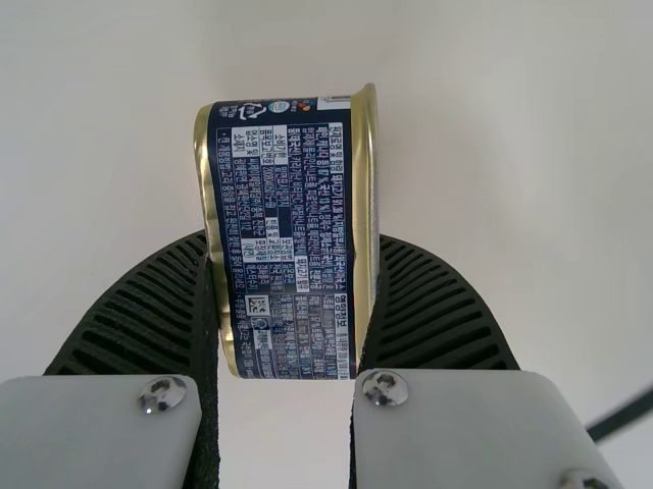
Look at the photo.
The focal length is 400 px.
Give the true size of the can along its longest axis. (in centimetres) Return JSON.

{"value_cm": 7.8}

